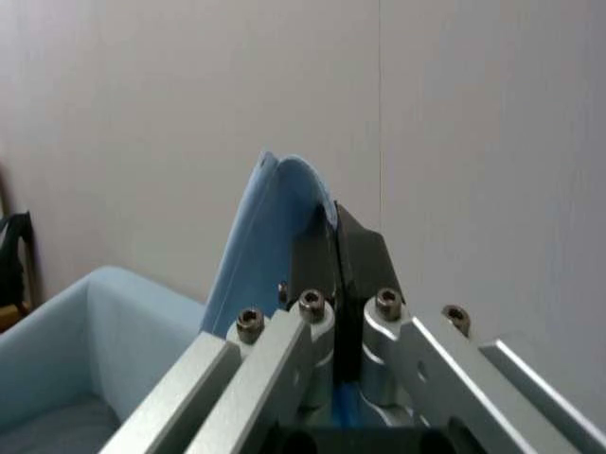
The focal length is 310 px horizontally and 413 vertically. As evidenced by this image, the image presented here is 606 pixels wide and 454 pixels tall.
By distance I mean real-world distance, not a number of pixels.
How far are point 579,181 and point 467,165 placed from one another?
126 millimetres

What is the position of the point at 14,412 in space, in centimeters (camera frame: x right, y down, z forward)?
(-96.9, 47.0, 103.0)

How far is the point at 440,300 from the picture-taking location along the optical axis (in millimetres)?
493

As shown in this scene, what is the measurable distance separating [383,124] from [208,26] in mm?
485

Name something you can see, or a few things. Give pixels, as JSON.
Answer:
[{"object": "blue fabric", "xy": [275, 228]}]

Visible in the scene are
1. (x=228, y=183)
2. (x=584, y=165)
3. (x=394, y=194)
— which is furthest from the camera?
(x=228, y=183)

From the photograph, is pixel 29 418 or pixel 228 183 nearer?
pixel 228 183

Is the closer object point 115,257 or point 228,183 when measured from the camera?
point 228,183

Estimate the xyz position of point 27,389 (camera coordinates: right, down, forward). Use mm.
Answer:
(-949, 421, 1055)

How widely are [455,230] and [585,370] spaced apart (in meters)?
0.202

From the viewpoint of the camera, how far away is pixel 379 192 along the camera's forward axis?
53.7cm

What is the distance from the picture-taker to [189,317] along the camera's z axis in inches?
32.97

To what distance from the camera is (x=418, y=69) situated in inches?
18.44

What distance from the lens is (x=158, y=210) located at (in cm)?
99.7

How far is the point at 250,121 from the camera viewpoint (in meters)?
0.694

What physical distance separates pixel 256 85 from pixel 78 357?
1083 mm

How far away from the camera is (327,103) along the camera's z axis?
57.2cm

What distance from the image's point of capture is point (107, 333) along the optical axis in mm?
1105
